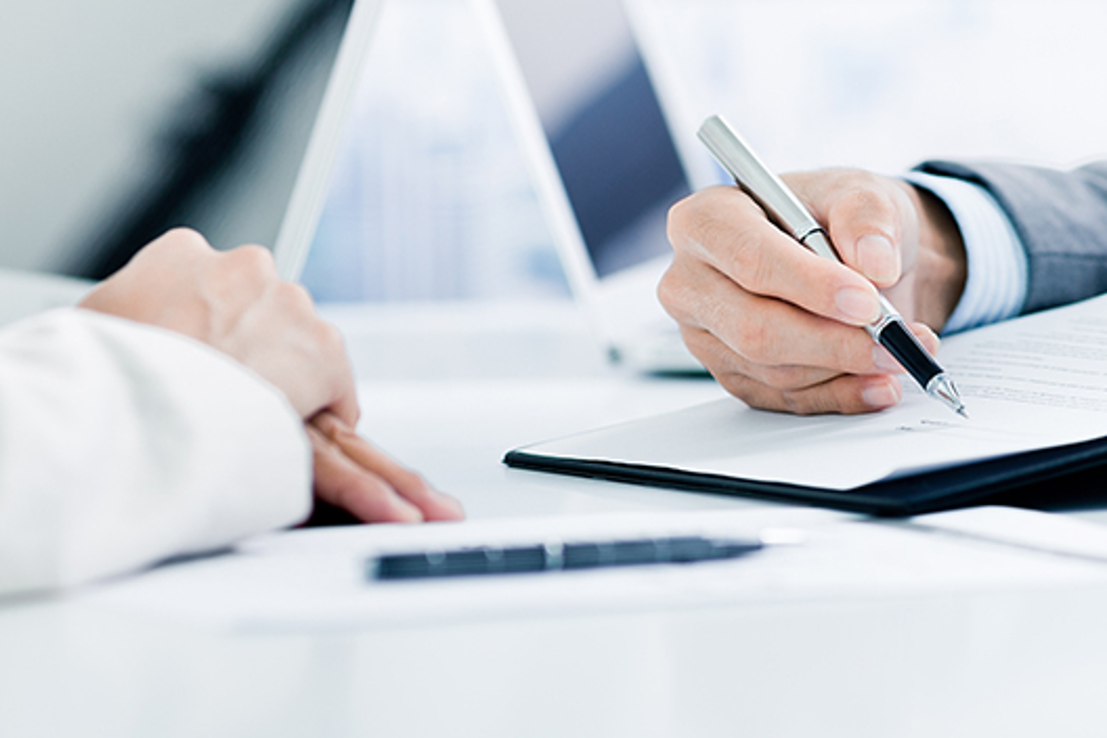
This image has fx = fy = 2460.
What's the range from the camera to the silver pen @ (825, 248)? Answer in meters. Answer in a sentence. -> The depth of the silver pen @ (825, 248) is 0.693m.
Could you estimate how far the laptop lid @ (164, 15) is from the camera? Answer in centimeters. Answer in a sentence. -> Looking through the camera, the laptop lid @ (164, 15) is about 89.3cm away.
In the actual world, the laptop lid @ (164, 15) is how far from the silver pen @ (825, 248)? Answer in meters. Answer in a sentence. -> distance from the laptop lid @ (164, 15) to the silver pen @ (825, 248) is roughly 0.331m
